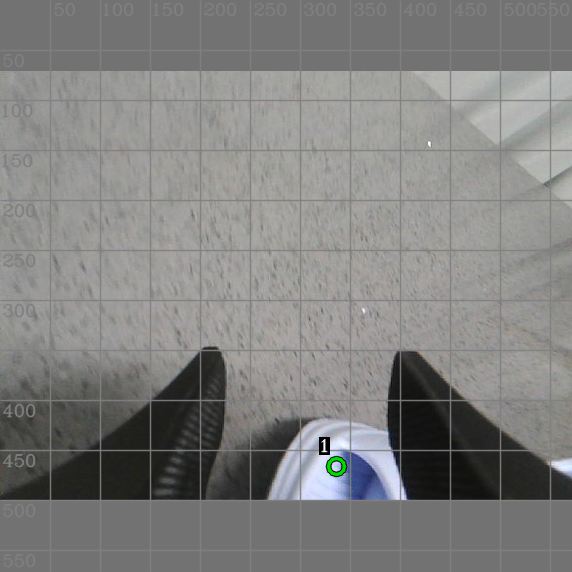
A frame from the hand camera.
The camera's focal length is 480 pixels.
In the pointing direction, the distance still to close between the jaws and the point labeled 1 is 4.1cm.
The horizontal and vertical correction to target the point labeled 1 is 1.0cm to the right and 6.6cm down.
